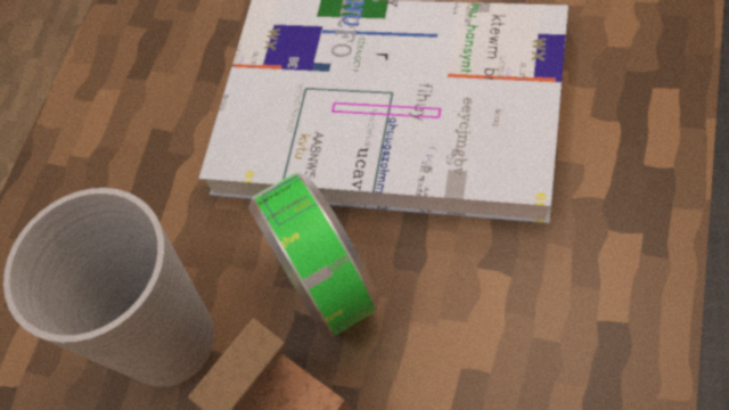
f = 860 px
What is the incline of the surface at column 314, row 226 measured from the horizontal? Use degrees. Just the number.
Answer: 13
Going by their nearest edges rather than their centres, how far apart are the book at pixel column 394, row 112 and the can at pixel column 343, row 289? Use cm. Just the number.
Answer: 1.3
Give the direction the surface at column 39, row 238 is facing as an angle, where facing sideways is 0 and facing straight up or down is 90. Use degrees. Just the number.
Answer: 6
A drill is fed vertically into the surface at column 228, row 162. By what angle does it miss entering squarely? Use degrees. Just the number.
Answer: 0
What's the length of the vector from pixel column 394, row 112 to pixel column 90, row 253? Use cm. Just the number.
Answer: 19.3
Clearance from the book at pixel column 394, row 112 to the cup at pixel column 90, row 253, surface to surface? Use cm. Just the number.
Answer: 6.5
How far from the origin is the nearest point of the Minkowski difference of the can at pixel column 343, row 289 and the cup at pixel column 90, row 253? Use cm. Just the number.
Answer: 4.2
